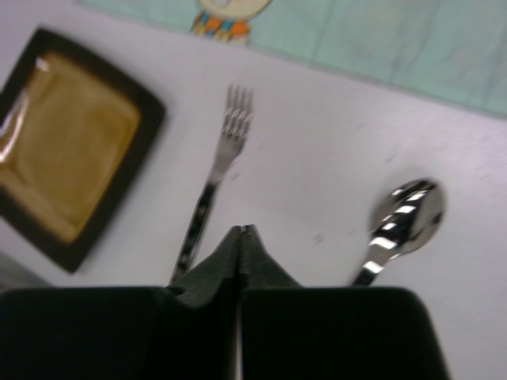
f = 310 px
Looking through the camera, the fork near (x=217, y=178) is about 282 mm away.
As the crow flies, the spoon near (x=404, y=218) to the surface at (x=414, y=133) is 69 mm.
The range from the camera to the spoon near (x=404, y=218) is 214 mm.
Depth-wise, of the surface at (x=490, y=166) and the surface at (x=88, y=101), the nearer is the surface at (x=490, y=166).
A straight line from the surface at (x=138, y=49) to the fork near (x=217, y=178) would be 161 mm long.
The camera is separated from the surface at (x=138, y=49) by 315 mm.
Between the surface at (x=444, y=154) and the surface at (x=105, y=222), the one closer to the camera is the surface at (x=444, y=154).
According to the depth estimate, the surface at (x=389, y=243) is 225 mm from the camera.
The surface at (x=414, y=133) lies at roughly 236 mm from the camera.
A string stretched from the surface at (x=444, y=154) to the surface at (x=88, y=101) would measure 333 mm.
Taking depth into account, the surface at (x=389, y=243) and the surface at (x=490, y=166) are 90 mm apart.
